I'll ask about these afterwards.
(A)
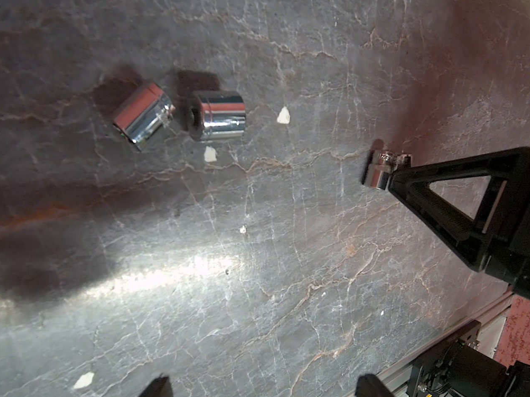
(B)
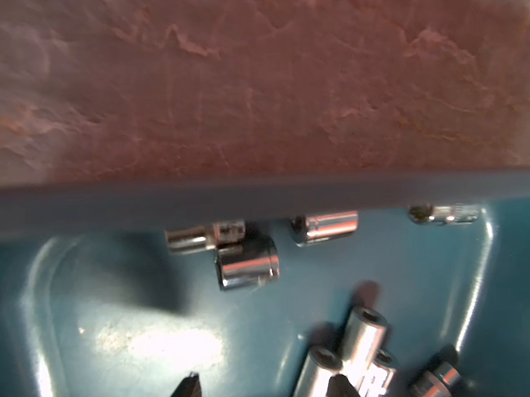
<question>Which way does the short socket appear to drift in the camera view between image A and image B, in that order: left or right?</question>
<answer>right</answer>
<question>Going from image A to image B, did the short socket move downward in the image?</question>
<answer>yes</answer>
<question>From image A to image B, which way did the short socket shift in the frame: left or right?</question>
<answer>right</answer>
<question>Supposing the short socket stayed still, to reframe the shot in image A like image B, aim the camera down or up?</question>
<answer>up</answer>
